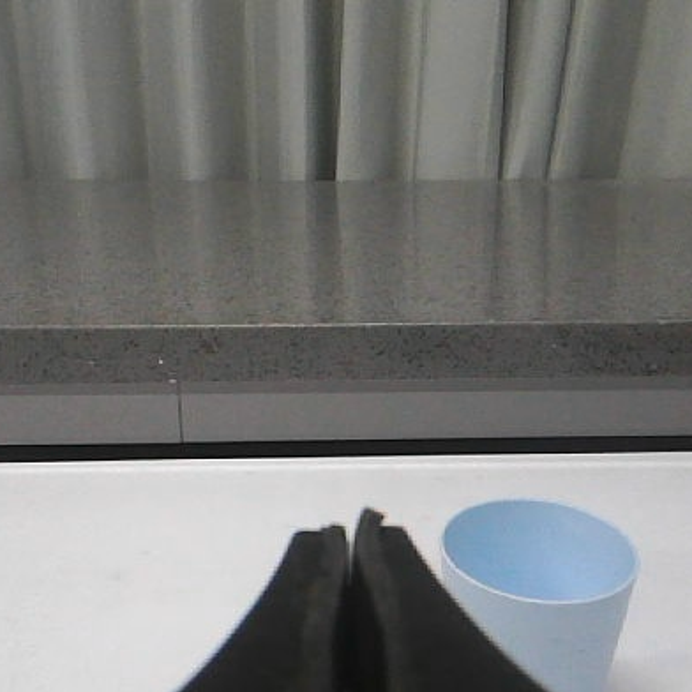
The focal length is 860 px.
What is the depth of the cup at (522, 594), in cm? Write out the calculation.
Physical span ≈ 6.8 cm
Edges: (442, 572), (622, 623)
Span in the image = √((622 − 442)² + (623 − 572)²) = 187 px
Distance from the camera = focal length × physical span / span in the image = 860 × 6.8 / 187 = 31.3 cm
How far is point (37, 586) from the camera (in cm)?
45.5
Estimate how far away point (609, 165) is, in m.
1.236
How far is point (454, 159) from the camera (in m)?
1.168
